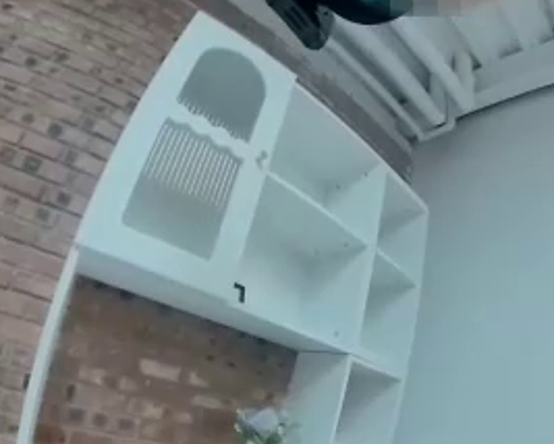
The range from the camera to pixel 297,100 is 931 mm.
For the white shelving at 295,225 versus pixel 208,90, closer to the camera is pixel 208,90.
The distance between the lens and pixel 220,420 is 786 mm.
